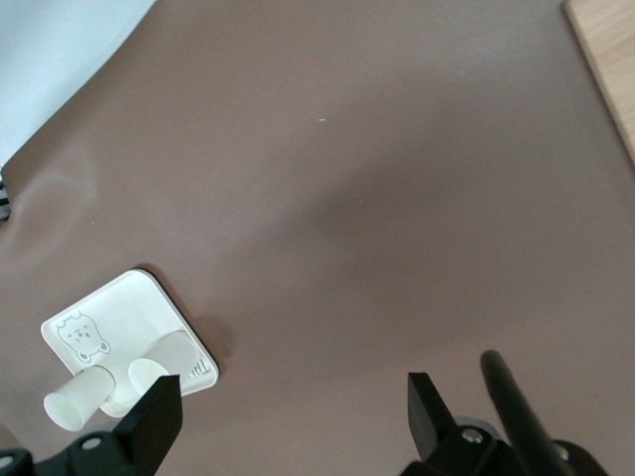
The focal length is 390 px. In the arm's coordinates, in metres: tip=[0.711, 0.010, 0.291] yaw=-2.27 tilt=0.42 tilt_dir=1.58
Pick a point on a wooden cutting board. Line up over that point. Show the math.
Wooden cutting board: pixel (602, 22)
Spot straight below the gripper: (391, 198)
Gap right in the picture ~ 0.160 m
Gap up in the picture ~ 0.161 m
Picture right, in the arm's axes = (cos(yaw), sin(yaw)) = (cos(-2.27), sin(-2.27)) = (-0.644, -0.765)
Picture up, in the arm's axes = (-sin(yaw), cos(yaw)) = (0.765, -0.644)
Move = gap right * picture right + gap up * picture up = 0.160 * (-0.644, -0.765) + 0.161 * (0.765, -0.644) = (0.020, -0.226) m
New position = tip + move = (0.711, 0.010) + (0.020, -0.226) = (0.731, -0.216) m
Distance to move = sqrt(0.020**2 + (-0.226)**2) = 0.227 m
Lined up before moving (within 0.02 m)? 0.227 >= 0.02, so no
